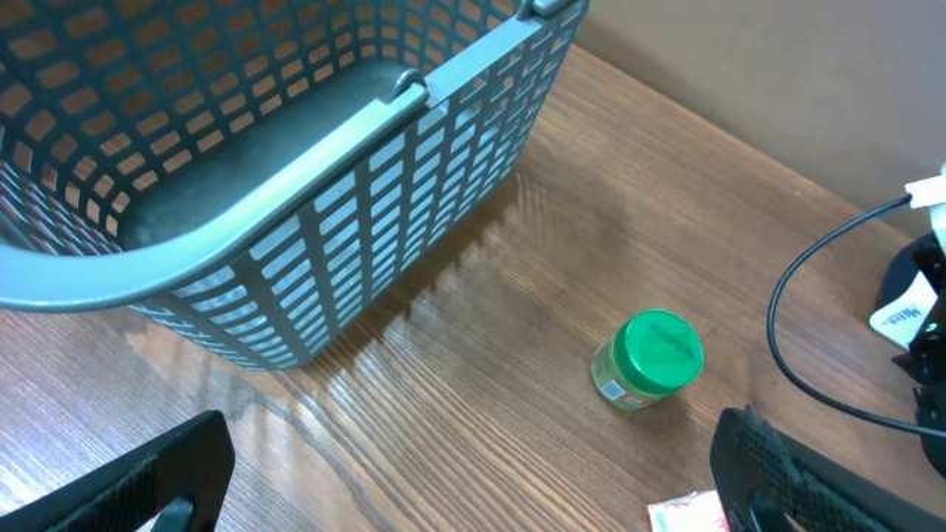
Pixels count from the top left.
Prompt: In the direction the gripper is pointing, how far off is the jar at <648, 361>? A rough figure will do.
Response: 23 cm.

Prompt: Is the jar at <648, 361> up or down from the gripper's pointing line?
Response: Down.

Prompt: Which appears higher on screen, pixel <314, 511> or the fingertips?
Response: The fingertips.

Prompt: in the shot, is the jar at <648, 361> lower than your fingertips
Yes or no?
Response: No.

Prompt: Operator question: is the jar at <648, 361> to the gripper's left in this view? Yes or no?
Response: No.

